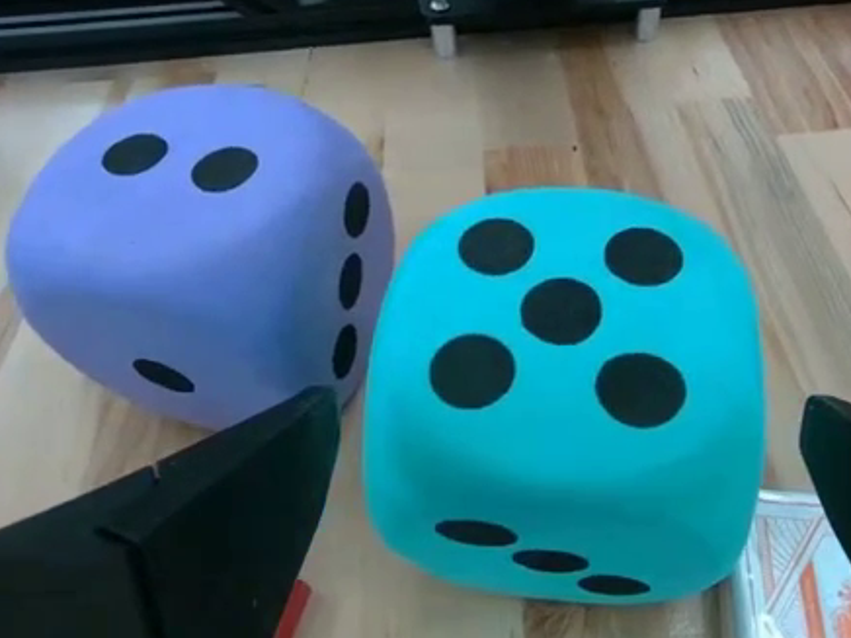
Which way would a fan aimed from the playing card at 803,578 at the purple die at 192,248 push the air, right or left as seen by the camera? Left.
If this image were a map with north pointing up, which of the playing card at 803,578 or the purple die at 192,248 would lie further north? The purple die.
If the playing card at 803,578 stays put and the purple die at 192,248 is nudged so they touch, which way is the purple die at 192,248 nudged, right or left, as the camera sees it? Right.
